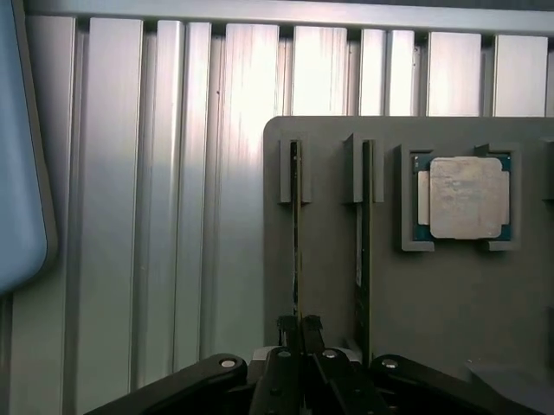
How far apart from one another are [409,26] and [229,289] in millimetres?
188

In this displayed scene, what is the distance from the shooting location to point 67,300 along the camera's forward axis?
197mm

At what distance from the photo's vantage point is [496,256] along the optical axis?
7.53 inches

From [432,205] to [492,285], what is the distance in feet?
0.20

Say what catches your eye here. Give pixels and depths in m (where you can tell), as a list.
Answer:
- square silver processor (465, 197): 0.178 m
- ram (297, 225)
- grey holder (450, 303): 0.191 m

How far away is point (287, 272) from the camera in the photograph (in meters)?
0.19

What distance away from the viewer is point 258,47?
0.654ft

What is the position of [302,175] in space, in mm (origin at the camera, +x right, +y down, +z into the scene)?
(13, -19, 174)

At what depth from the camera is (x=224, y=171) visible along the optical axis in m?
0.20

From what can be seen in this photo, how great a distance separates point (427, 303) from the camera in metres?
0.19

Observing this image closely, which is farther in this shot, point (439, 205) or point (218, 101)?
point (218, 101)

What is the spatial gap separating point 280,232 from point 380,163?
65 mm

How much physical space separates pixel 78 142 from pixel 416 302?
215mm

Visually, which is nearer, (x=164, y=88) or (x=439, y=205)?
(x=439, y=205)

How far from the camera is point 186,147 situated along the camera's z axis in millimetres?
198

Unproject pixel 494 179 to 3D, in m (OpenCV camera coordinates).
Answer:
(0.116, -0.017, 0.178)

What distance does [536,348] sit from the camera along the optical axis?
0.19 metres
